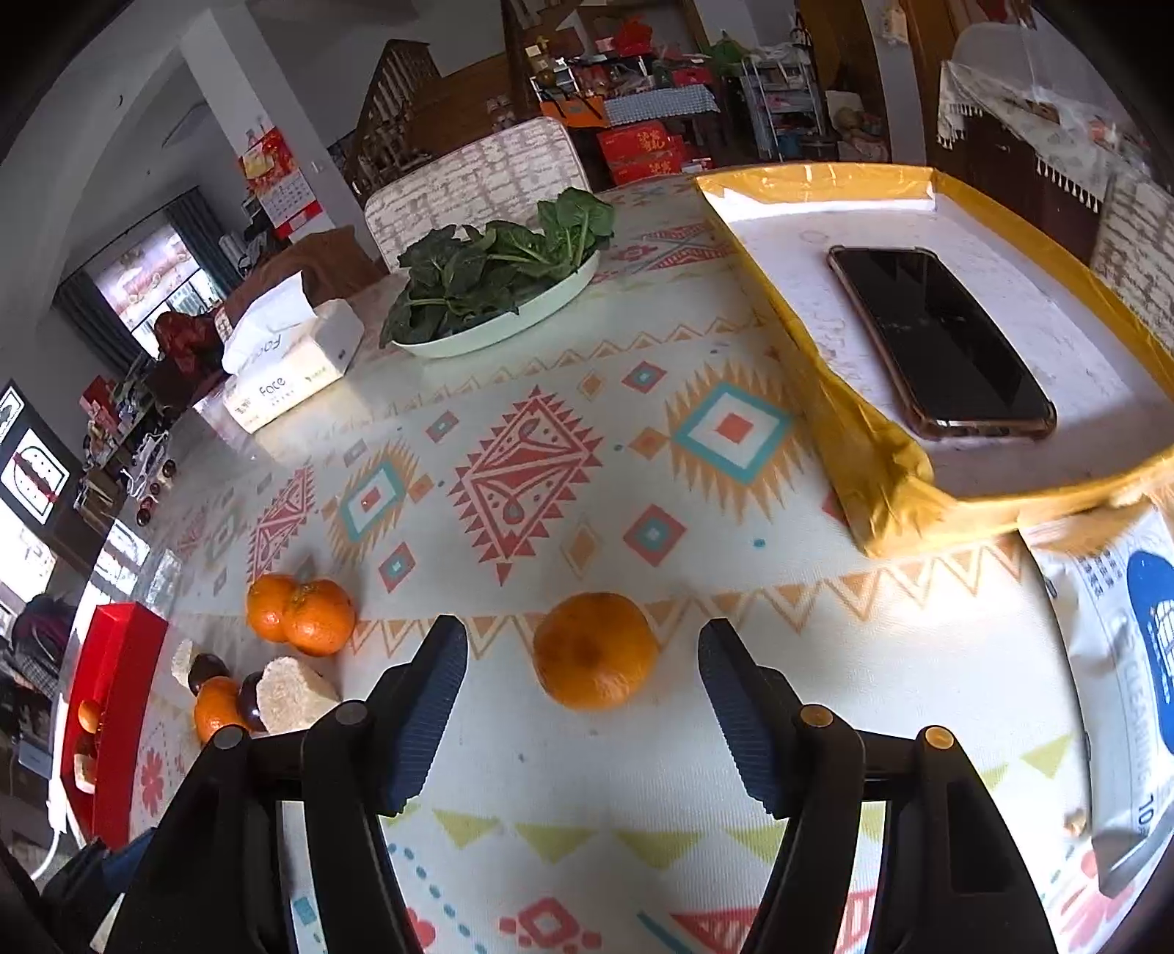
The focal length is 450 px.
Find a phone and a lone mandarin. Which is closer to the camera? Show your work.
Phone: pixel (943, 346), depth ~ 13.9 cm
Lone mandarin: pixel (595, 650), depth ~ 10.5 cm
Compare the depths: 10.5 < 13.9
Answer: lone mandarin
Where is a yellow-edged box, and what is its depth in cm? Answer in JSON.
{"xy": [874, 448], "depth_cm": 9.9}
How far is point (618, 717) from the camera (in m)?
0.12
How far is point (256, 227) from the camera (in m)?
1.85
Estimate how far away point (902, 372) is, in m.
0.14
